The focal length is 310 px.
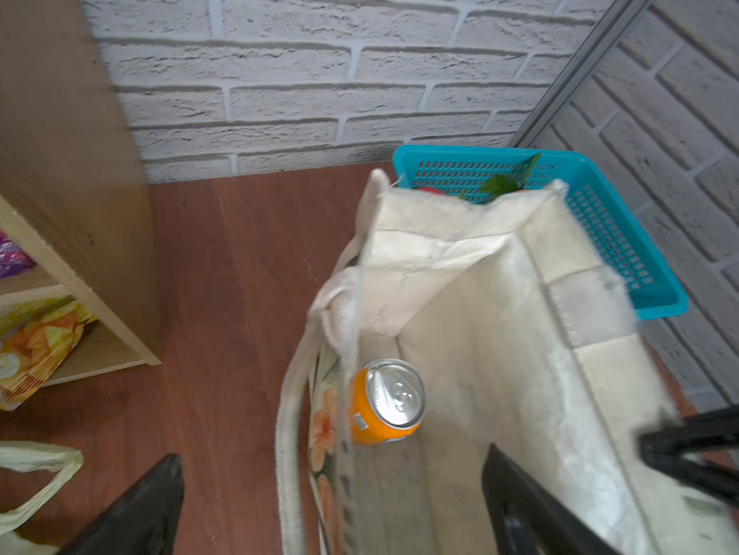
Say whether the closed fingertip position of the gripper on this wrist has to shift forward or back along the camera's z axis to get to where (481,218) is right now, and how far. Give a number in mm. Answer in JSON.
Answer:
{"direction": "forward", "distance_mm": 113}

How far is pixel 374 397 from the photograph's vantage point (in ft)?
0.827

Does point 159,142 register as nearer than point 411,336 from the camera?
No

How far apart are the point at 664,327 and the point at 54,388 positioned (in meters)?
0.854

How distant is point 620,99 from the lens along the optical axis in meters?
0.580

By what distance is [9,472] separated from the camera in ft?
0.775

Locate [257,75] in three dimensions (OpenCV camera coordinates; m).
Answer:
(-0.147, -0.243, 0.397)

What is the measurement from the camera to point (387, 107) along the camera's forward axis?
20.54 inches

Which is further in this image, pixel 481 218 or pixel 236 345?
pixel 236 345

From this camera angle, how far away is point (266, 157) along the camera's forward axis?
1.627 feet

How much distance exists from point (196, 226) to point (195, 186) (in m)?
0.070

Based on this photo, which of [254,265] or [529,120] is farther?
[529,120]

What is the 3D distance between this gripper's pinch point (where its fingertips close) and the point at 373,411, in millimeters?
164

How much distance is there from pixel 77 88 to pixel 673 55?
740mm

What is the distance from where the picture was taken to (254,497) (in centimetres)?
28.5

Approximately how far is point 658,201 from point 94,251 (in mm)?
745

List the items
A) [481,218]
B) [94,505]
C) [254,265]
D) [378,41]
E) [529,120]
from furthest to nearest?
[529,120] → [378,41] → [254,265] → [94,505] → [481,218]

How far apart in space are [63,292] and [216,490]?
0.216m

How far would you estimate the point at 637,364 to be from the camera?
183mm

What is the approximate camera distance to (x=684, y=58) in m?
0.508

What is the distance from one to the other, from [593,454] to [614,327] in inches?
2.63

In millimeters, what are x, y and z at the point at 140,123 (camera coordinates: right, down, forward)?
(-295, -185, 375)

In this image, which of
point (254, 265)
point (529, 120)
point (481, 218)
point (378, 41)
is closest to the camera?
point (481, 218)

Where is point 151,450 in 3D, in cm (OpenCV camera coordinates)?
(-21.3, 15.8, 27.6)

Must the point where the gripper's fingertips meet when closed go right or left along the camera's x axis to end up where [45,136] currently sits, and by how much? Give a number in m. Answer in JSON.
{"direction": "left", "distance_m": 0.172}

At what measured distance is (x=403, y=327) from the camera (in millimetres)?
344

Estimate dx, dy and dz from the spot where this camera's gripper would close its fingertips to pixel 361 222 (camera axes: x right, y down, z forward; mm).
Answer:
(6, -85, 101)
